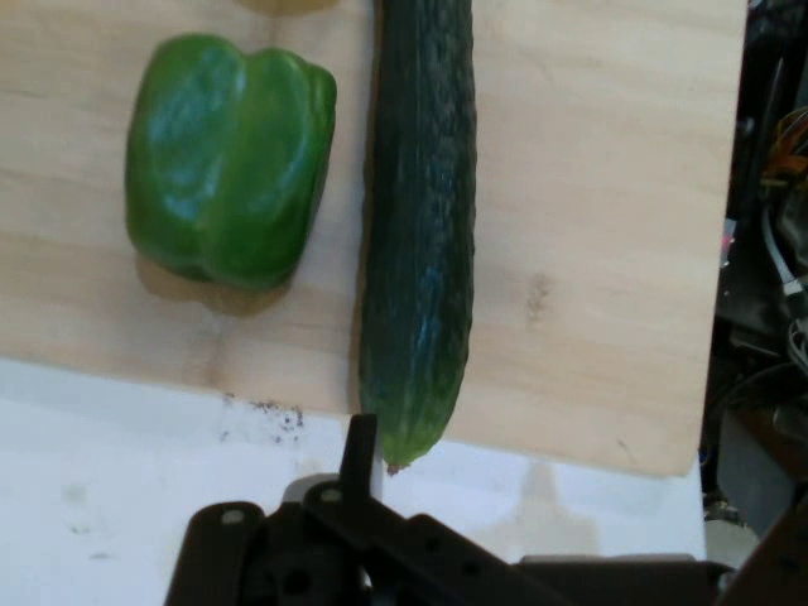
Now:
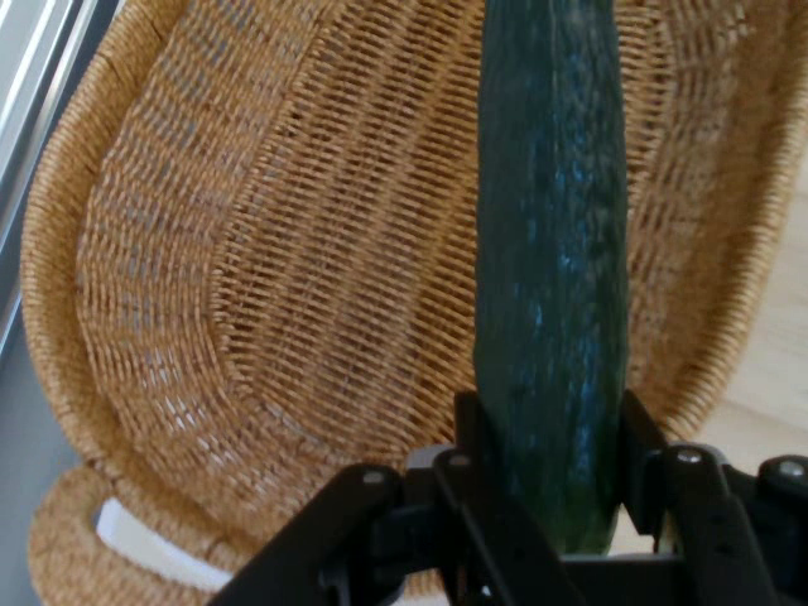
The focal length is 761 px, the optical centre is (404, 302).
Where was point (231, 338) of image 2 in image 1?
out of view
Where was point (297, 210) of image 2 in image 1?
out of view
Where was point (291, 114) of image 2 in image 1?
out of view
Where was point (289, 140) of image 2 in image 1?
out of view
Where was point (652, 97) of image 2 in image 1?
out of view
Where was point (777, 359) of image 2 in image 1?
out of view
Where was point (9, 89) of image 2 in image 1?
out of view
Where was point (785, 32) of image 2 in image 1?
out of view
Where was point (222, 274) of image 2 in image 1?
out of view
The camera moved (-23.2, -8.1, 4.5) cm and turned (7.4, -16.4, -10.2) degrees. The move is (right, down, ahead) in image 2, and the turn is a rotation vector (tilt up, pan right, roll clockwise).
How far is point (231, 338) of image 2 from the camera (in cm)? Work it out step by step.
In image 1: out of view, so can't triangulate
Depth by eye ~ 33.2 cm
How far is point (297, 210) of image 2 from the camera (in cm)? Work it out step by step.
In image 1: out of view, so can't triangulate
Depth by eye ~ 34.7 cm
